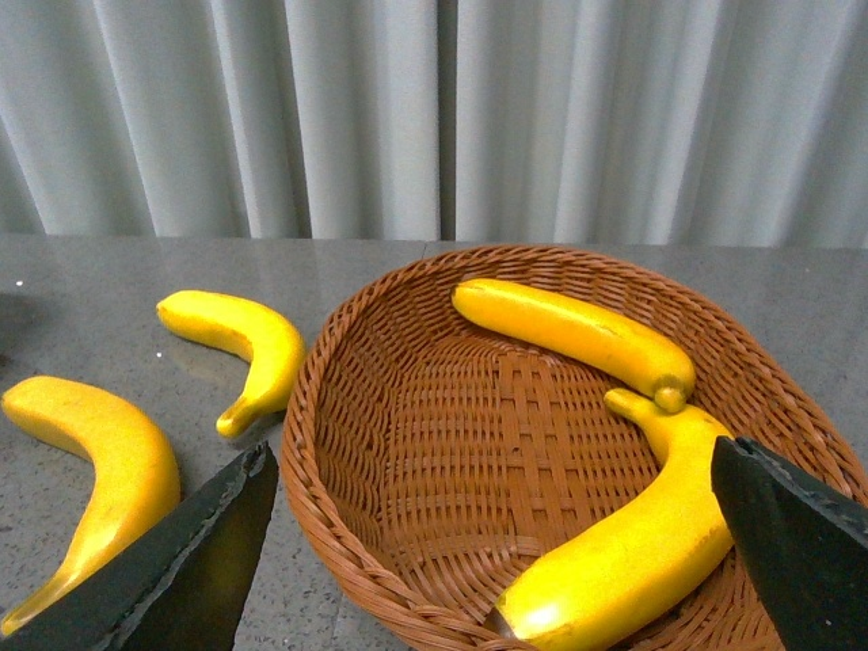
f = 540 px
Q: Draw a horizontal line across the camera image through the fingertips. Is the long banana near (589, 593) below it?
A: Yes.
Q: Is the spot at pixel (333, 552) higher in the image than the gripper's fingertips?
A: No.
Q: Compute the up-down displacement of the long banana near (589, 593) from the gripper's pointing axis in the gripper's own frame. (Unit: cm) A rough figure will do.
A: Down: 12 cm.
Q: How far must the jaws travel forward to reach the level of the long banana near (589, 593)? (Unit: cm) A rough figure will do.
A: 5 cm.
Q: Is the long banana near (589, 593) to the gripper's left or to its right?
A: Right.
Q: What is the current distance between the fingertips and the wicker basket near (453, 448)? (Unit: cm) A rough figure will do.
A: 22 cm.
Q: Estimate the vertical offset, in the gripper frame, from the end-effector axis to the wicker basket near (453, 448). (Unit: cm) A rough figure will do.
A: Down: 15 cm.
